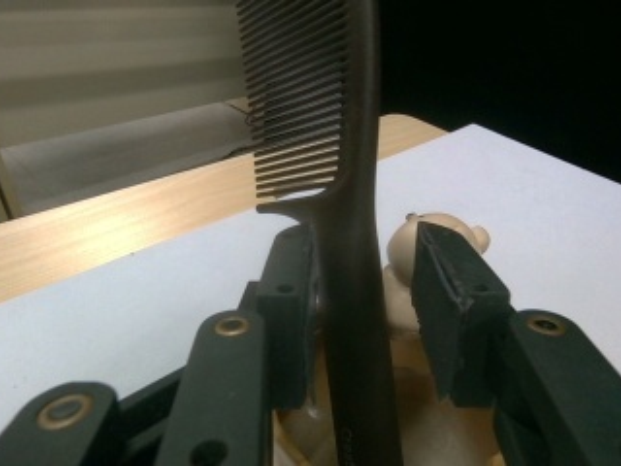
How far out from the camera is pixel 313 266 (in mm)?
89

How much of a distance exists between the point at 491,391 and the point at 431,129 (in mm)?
459

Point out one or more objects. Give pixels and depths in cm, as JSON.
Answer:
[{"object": "comb handle", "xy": [354, 321], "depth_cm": 9.0}]

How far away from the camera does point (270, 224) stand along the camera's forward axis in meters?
0.274

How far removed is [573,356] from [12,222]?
12.81 inches

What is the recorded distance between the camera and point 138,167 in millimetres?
1543

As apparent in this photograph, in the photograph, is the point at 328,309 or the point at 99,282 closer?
the point at 328,309

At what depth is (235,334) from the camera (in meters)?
0.066

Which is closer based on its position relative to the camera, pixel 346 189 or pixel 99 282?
pixel 346 189

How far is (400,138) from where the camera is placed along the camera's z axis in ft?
1.510

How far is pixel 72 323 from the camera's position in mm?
197

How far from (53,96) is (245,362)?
133.5cm

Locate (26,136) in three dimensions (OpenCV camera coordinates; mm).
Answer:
(-768, -260, 1150)

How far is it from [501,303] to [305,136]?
53 millimetres

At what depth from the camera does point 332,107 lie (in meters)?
0.089

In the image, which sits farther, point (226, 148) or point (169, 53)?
point (226, 148)

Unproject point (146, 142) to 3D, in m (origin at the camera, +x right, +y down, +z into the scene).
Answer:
(-0.651, -0.360, 1.687)

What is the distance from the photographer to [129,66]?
1.235 m
